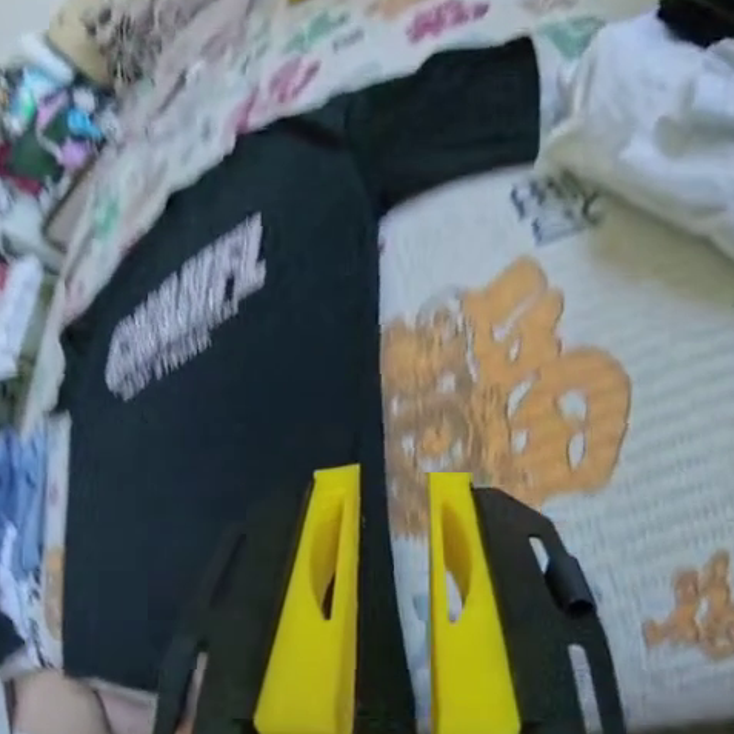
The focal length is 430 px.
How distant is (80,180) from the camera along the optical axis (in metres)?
1.898

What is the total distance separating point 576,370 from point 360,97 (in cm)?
48.3

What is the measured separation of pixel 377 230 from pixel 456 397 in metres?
0.197

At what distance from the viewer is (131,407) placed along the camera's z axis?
1.914ft

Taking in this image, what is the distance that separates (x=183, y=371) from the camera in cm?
52.1

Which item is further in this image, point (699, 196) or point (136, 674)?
point (136, 674)

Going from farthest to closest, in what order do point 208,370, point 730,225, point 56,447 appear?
point 56,447, point 208,370, point 730,225

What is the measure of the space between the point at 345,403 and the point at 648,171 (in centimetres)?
28.0

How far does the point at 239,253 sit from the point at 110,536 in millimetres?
417

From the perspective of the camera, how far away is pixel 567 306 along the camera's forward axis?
286 millimetres

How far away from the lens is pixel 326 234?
45.4cm

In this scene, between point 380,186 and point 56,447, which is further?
point 56,447

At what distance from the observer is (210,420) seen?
1.489 feet

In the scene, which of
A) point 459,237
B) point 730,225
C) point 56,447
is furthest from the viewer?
point 56,447

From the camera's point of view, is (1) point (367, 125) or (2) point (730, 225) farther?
(1) point (367, 125)

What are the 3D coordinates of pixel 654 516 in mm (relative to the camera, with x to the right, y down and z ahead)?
(168, 78, 205)

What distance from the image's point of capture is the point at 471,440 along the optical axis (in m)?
0.284

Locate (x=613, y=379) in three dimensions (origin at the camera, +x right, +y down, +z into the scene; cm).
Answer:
(15.6, 0.1, 25.1)

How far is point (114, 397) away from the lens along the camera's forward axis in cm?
63.3

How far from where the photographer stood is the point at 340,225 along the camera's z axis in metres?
0.448

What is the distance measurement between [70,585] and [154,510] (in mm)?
309

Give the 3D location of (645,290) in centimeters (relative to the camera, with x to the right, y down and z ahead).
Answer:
(18.6, -6.2, 26.1)

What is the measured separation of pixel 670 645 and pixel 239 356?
1.496ft
